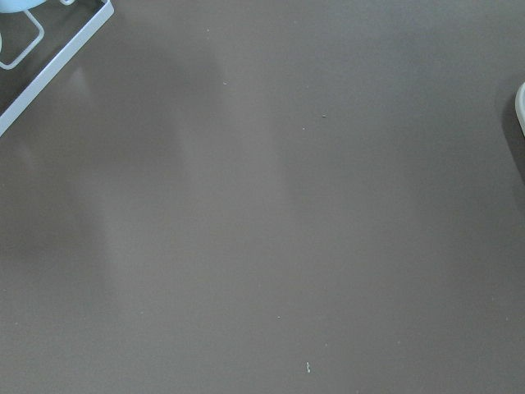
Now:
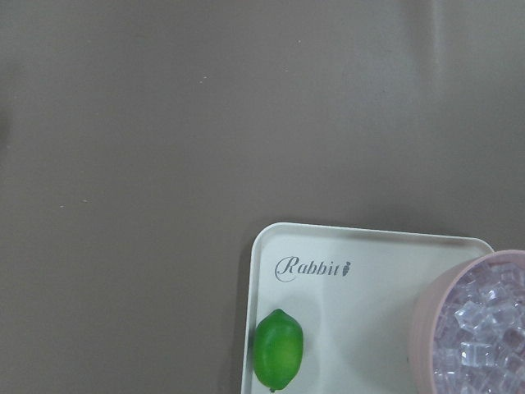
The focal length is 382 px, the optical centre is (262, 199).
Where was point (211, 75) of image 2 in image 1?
out of view
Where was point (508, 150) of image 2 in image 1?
out of view
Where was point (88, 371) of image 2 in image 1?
[404, 291]
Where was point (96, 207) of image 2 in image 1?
[338, 118]
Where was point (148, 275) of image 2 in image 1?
[420, 174]
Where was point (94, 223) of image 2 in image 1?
[344, 136]
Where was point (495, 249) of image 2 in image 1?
out of view
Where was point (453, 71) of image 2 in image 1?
out of view
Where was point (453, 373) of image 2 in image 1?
out of view
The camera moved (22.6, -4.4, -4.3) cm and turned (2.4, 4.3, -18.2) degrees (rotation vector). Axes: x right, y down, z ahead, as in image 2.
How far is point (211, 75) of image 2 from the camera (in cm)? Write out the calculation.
Same point in image 1: out of view, so can't triangulate
Depth by eye ≈ 43.7 cm
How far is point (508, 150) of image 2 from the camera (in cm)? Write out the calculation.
Same point in image 1: out of view, so can't triangulate
Depth by eye ≈ 51.6 cm
